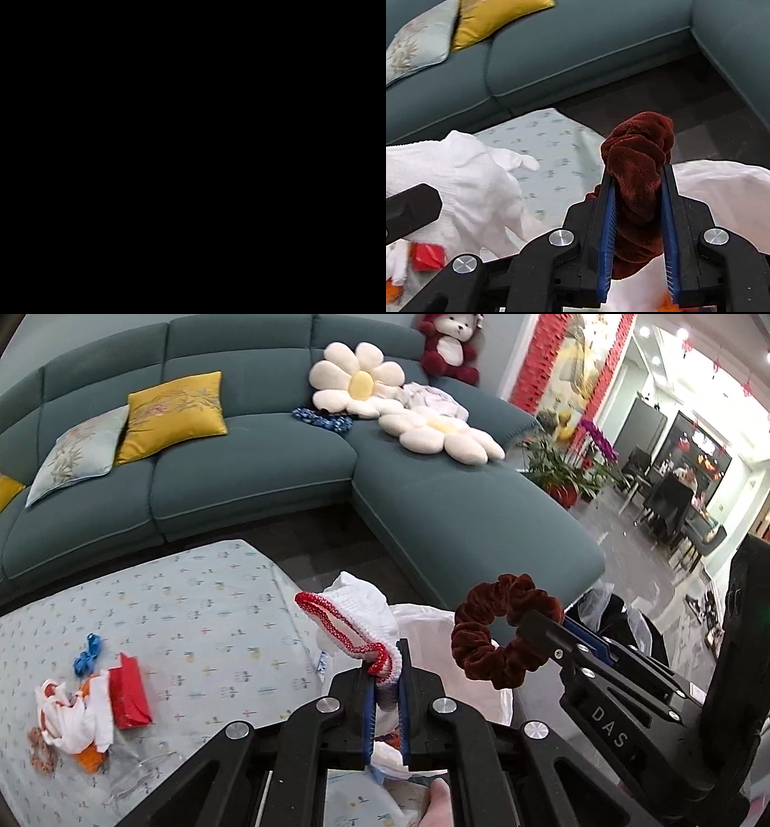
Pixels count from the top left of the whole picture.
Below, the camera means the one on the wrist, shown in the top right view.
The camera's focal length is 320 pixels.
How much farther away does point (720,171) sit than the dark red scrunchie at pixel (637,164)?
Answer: around 248 millimetres
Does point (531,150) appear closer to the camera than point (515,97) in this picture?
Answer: yes
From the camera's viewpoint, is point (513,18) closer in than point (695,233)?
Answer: no
